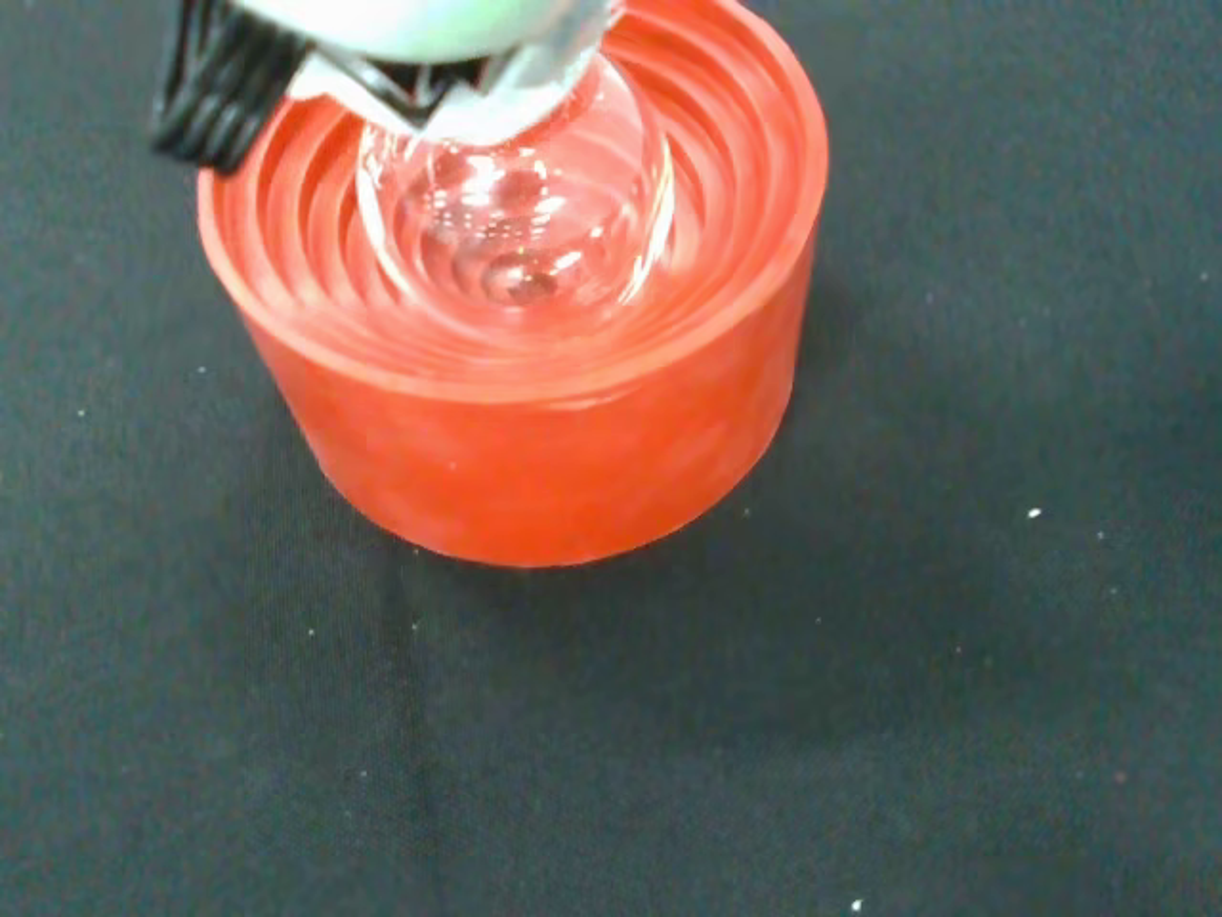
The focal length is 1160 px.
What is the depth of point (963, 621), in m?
0.189
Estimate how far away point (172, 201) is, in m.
0.244
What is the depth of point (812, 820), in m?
0.174
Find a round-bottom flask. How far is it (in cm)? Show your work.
Pixel: (527, 237)
Endpoints: (381, 260), (670, 168)
Apparent size = sqrt((670 - 381)^2 + (260 - 168)^2) = 303 px
Real size ≈ 4.7 cm
Depth = focal length * real size / apparent size = 1160 * 4.7 / 303 = 18.0 cm
